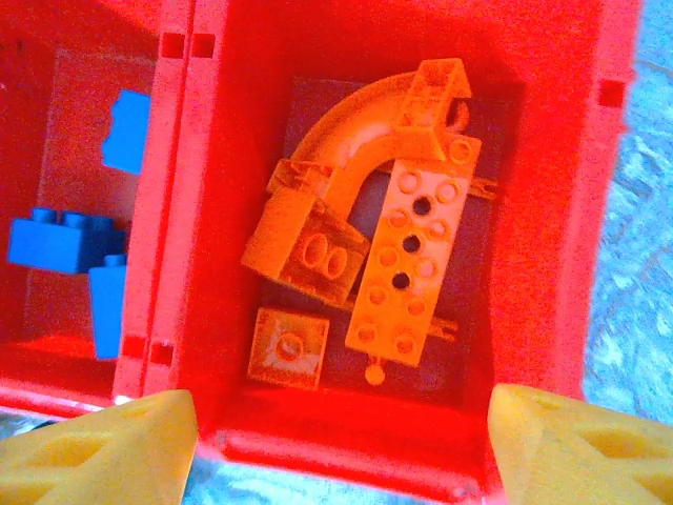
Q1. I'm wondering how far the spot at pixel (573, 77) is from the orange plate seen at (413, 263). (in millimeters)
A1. 83 mm

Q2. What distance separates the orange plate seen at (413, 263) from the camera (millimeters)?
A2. 167 mm

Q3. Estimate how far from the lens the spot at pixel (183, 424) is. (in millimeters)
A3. 88 mm

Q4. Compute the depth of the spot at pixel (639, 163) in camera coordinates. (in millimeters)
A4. 178 mm

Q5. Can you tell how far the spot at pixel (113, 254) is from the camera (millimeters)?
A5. 193 mm

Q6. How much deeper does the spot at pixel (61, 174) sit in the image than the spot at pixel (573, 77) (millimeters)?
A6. 85 mm

